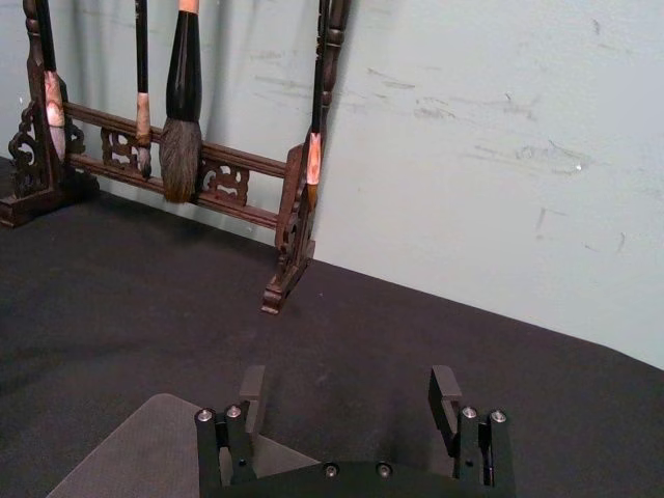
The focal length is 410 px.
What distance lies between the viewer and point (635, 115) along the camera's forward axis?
0.926 feet

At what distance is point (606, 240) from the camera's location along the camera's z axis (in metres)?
0.321

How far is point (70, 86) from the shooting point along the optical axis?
410 mm

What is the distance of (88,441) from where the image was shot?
208mm

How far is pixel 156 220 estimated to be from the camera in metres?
0.413

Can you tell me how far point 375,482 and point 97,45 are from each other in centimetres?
44.2

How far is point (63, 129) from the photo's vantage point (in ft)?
1.140

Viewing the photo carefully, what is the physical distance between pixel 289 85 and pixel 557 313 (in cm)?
30.6

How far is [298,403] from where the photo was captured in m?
0.253

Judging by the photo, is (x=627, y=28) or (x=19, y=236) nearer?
(x=627, y=28)

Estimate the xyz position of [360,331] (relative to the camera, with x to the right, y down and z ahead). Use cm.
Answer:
(2.4, 6.5, 32.2)

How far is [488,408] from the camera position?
27.5cm

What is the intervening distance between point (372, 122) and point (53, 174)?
29.5 cm

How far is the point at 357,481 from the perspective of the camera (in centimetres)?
11.3

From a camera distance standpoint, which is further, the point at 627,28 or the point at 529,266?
the point at 529,266

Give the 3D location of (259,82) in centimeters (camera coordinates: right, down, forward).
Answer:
(-6.0, -14.4, 35.1)

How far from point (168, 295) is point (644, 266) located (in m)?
0.377

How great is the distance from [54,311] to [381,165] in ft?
0.889

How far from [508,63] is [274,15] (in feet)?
0.606

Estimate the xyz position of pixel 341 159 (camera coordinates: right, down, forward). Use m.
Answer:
(0.011, -0.079, 0.357)

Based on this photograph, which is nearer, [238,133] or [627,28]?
[627,28]
